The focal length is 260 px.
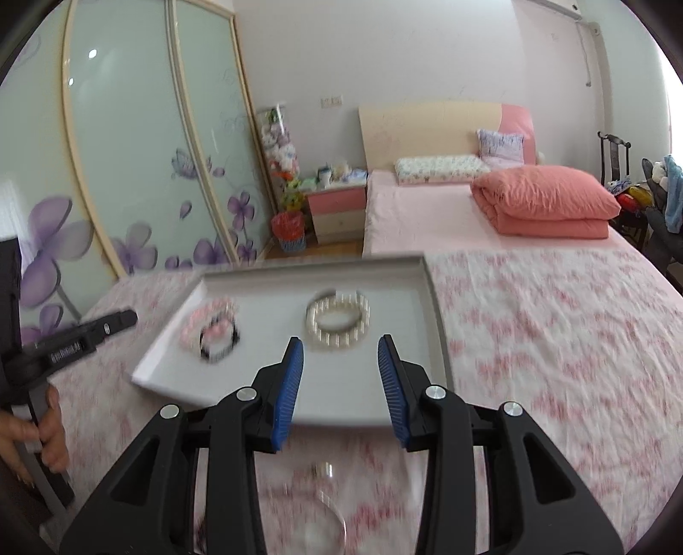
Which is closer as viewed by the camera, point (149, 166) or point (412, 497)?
point (412, 497)

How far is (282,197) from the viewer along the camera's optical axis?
2.08 meters

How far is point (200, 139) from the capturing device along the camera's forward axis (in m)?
1.28

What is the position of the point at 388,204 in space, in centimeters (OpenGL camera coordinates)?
(26.2, 40.1, -139.9)

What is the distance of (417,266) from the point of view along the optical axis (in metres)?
0.31

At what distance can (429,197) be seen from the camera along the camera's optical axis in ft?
4.56

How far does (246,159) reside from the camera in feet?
6.00

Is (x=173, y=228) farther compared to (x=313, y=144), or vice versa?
(x=313, y=144)

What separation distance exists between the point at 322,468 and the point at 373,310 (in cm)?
17.5

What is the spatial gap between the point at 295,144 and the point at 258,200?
0.58 m

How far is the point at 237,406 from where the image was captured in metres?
0.07

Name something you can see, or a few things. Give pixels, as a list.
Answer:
- clear glass dish [318, 516]
- coiled white pearl bracelet [339, 322]

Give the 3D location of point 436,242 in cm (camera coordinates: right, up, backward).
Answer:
(37.5, 13.8, -99.0)

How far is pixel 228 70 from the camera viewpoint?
1.43 metres

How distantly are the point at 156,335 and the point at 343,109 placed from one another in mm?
2100

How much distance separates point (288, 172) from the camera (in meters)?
1.97

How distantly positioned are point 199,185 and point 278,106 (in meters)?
0.93

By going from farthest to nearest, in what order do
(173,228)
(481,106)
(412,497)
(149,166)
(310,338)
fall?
(481,106) → (173,228) → (149,166) → (310,338) → (412,497)
